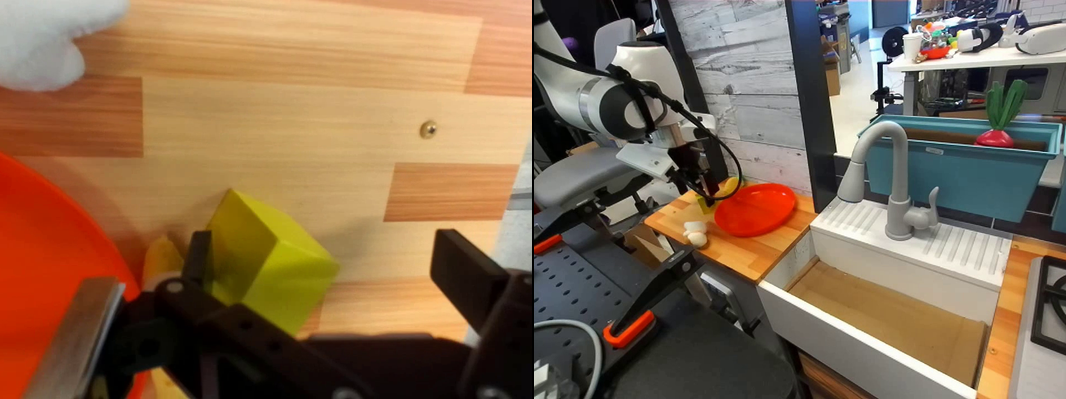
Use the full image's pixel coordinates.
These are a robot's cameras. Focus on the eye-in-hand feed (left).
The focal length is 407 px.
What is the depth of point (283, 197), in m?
0.182
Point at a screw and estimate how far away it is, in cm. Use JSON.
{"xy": [427, 129], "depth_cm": 18.2}
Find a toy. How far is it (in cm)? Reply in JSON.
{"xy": [283, 265], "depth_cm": 13.9}
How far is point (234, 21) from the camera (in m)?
0.150
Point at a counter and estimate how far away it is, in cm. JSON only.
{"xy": [266, 121], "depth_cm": 16.7}
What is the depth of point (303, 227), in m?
0.189
